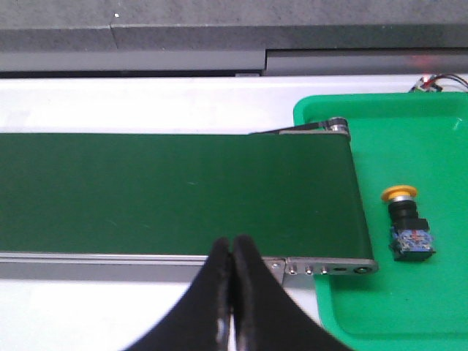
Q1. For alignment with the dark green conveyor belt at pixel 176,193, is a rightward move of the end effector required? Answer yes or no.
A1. no

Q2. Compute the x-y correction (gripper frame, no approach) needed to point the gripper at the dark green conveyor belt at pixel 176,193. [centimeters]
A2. The sideways and vertical offset from the gripper's axis to the dark green conveyor belt at pixel 176,193 is 6.2cm to the left and 8.4cm down.

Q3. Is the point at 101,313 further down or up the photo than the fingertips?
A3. In the photo, the point at 101,313 appears further down.

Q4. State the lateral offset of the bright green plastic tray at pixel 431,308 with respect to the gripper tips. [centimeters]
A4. Roughly 19.2cm to the right for the bright green plastic tray at pixel 431,308.

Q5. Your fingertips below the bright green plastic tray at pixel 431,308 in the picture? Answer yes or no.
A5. No.

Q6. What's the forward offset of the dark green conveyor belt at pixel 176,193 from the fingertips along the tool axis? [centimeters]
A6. Around 23.9cm forward.

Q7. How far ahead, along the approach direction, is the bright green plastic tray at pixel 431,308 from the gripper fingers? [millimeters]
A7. 189mm.

